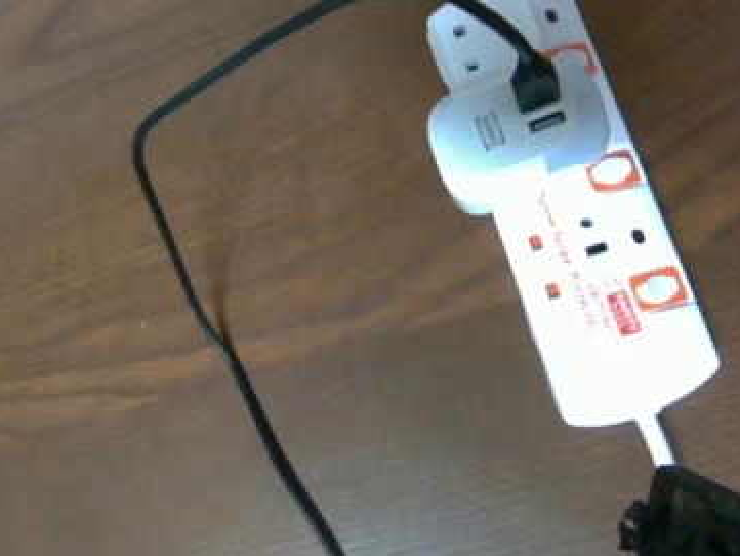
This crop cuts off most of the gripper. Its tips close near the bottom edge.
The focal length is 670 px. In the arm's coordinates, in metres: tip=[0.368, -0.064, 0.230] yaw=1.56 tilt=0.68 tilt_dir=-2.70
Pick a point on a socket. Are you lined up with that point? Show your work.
Socket: pixel (597, 294)
Spot straight below the gripper: (451, 457)
Gap right in the image ≈ 0.065 m
Gap up in the image ≈ 0.070 m
Image right, in the arm's axes = (cos(yaw), sin(yaw)) = (cos(1.56), sin(1.56)) = (0.011, 1.000)
Image up, in the arm's axes = (-sin(yaw), cos(yaw)) = (-1.000, 0.011)
Move = gap right × image right + gap up × image up = 0.065 × (0.011, 1.000) + 0.070 × (-1.000, 0.011) = (-0.069, 0.066) m
New position = tip + move = (0.368, -0.064) + (-0.069, 0.066) = (0.299, 0.002) m
Length of the move = √((-0.069)² + 0.066²) = 0.095 m
Lined up (within 0.02 m)? 0.095 ≥ 0.02, so no
